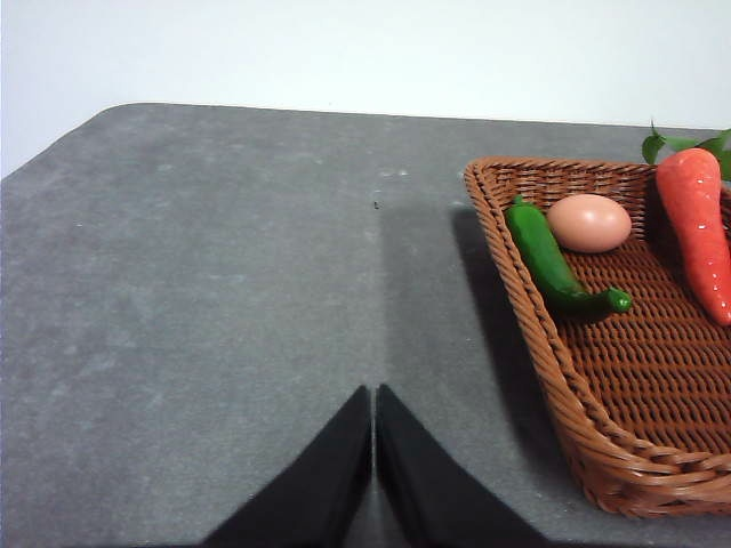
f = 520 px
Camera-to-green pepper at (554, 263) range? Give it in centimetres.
33.1 cm
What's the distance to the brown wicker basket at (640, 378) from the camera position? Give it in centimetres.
28.3 cm
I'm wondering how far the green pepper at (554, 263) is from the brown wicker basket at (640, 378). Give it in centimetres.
8.5 cm
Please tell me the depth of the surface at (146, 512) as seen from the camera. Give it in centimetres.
21.8 cm
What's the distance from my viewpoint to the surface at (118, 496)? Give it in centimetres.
22.3 cm
